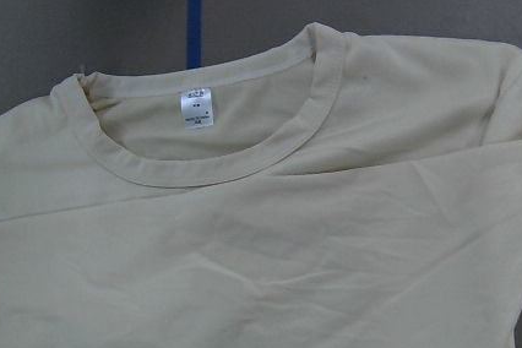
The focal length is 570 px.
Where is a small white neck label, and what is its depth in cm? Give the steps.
Location: (197, 99)
Endpoints: (195, 88), (198, 127)
Span in the image = √((198 - 195)² + (127 - 88)²) = 39 px
Physical span ≈ 2.6 cm
Distance = focal length · physical span / span in the image = 570 · 2.6 / 39 = 38.0 cm
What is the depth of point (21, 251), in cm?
38.4
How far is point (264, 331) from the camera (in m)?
0.34
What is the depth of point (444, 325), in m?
0.31
